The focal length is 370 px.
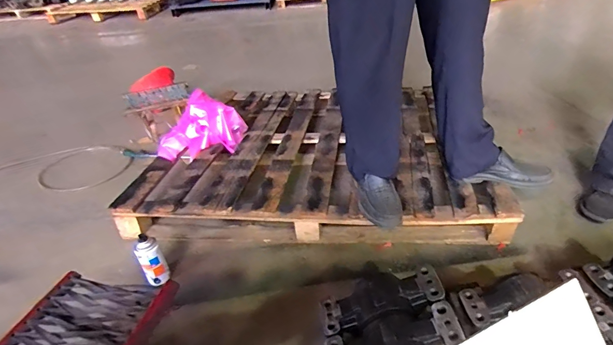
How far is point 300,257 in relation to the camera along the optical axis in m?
1.073

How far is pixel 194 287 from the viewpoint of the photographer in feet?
3.389

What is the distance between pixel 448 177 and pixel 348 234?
355 mm

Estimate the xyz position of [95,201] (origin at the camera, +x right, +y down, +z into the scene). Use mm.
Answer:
(-772, 107, 1426)

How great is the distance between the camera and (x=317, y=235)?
1103mm

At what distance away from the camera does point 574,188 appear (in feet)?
3.799

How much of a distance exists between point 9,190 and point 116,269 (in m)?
0.888

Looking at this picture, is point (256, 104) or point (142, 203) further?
point (256, 104)

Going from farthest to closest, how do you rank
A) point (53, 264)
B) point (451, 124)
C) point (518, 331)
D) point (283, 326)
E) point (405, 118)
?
point (405, 118) > point (53, 264) > point (451, 124) > point (283, 326) > point (518, 331)

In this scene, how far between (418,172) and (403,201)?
13.4 cm

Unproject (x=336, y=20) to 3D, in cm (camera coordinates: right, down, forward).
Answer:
(6.7, -32.6, 79.7)

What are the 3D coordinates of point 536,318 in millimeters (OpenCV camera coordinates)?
(187, 118, 287)

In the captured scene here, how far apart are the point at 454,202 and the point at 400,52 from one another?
18.42 inches

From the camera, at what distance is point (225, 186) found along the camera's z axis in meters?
1.226

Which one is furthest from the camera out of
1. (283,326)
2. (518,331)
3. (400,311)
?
(283,326)

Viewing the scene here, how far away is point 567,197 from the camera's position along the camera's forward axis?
112.6cm

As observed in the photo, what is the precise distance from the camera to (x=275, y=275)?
103.9cm

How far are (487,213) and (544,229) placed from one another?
187 millimetres

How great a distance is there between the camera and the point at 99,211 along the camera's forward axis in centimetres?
137.2

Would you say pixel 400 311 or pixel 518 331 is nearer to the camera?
pixel 518 331

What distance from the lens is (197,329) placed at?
933 millimetres

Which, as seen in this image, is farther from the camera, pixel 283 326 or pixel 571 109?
pixel 571 109

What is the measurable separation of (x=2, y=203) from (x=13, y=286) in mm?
607
